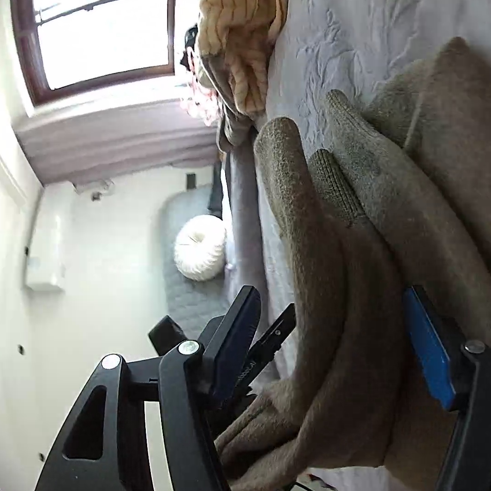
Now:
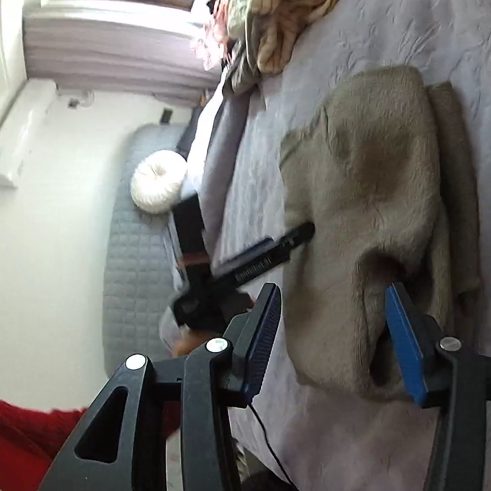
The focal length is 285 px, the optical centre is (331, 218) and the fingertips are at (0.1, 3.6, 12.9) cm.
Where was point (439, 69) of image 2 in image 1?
[435, 25]
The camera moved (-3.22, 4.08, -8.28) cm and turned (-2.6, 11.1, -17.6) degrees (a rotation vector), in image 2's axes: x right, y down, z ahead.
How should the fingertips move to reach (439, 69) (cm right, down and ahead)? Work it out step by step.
Match in image 1: (435, 25)
Lens distortion: too large to triangulate
Depth ≈ 19.5 cm
Right of the camera ≈ 8.7 cm
Down from the camera ≈ -12.0 cm
Offset = (right, down, depth) - fingertips = (8.7, -12.0, 19.5) - (0.1, 3.6, 12.9) = (8.6, -15.6, 6.6) cm
Between the fingers? no
